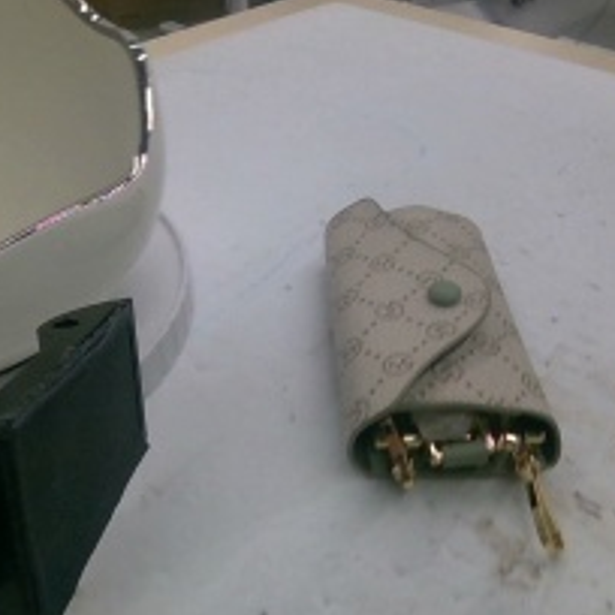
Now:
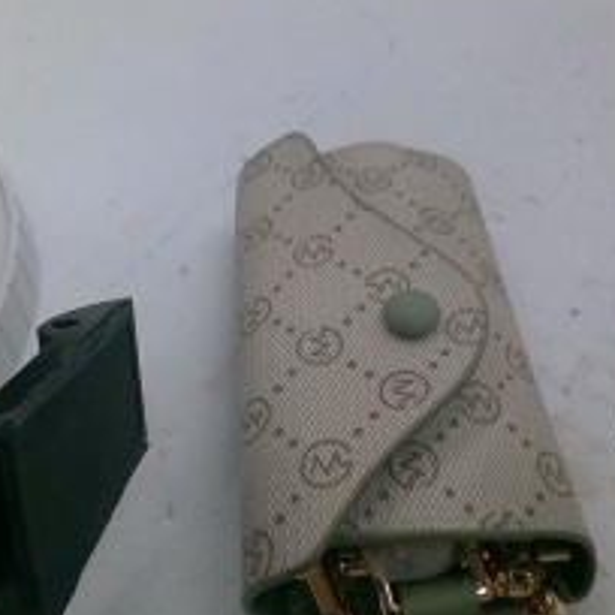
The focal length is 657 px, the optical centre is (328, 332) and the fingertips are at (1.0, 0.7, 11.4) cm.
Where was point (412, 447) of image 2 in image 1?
[446, 362]
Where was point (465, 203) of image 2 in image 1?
[477, 244]
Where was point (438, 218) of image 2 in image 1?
[460, 249]
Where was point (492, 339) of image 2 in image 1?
[494, 312]
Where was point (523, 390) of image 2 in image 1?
[513, 343]
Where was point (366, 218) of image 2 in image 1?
[415, 245]
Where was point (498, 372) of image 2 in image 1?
[498, 331]
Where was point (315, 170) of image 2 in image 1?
[380, 219]
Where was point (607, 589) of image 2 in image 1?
[571, 469]
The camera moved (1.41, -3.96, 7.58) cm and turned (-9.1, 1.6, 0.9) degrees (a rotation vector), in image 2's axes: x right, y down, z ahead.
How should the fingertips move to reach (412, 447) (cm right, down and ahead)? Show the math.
Match in image 1: (446, 362)
Lens distortion: small
Without the rotation = (446, 362) rotated by (9.1, -1.6, -0.9) degrees = (427, 256)
Parallax in y = 256 − 447 = -191 px
Pixels from centre = 256 − 332 = -76 px
Depth = (focal length × move down − pixels from centre × move ahead) ÷ parallax = (657 × (-3.96) − (-76) × 7.58) ÷ (-191) = (-2601.72 − (-576.08)) ÷ (-191) = -2025.64 ÷ (-191) = 10.6 cm
Right of the camera = (x − centre x) × depth ÷ focal length = (412 − 328) × 10.6 ÷ 657 = 1.4 cm
Down from the camera = (y − centre y) × depth ÷ focal length = (447 − 332) × 10.6 ÷ 657 = 1.9 cm
From the fingertips = (right, down, depth) − fingertips = (1.4, 1.9, 10.6) − (1.0, 0.7, 11.4) = (0.4, 1.2, -0.8) cm
Between the fingers? yes
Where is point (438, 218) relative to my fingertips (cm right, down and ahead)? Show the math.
Match in image 1: (460, 249)
Lens distortion: small
Without the rotation = (460, 249) rotated by (9.1, -1.6, -0.9) degrees = (443, 139)
Parallax in y = 139 − 218 = -79 px
Pixels from centre = 139 − 332 = -193 px
Depth = (focal length × move down − pixels from centre × move ahead) ÷ parallax = (657 × (-3.96) − (-193) × 7.58) ÷ (-79) = (-2601.72 − (-1462.94)) ÷ (-79) = -1138.78 ÷ (-79) = 14.4 cm
Right of the camera = (x − centre x) × depth ÷ focal length = (438 − 328) × 14.4 ÷ 657 = 2.4 cm
Down from the camera = (y − centre y) × depth ÷ focal length = (218 − 332) × 14.4 ÷ 657 = -2.5 cm
From the fingertips = (right, down, depth) − fingertips = (2.4, -2.5, 14.4) − (1.0, 0.7, 11.4) = (1.4, -3.2, 3.0) cm
Between the fingers? no
